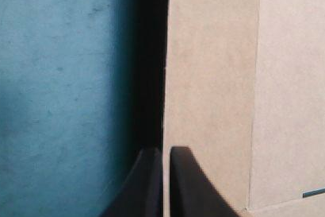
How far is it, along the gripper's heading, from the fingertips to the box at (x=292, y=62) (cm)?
about 18.4 centimeters
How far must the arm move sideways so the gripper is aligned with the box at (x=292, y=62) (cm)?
right 10.0 centimeters
